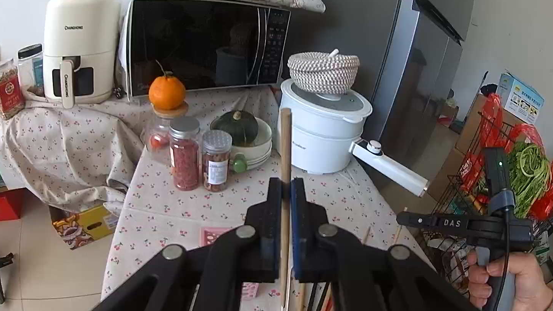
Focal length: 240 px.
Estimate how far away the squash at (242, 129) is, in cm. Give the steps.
True size ≈ 9.4 cm
Endpoints: (222, 114), (254, 139)
Size in the image = √((254 − 222)² + (139 − 114)²) = 41 px
Distance = focal length × true size / size in the image = 240 × 9.4 / 41 = 55.0 cm
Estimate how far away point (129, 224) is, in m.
0.326
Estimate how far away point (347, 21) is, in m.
0.697
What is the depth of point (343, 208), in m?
0.489
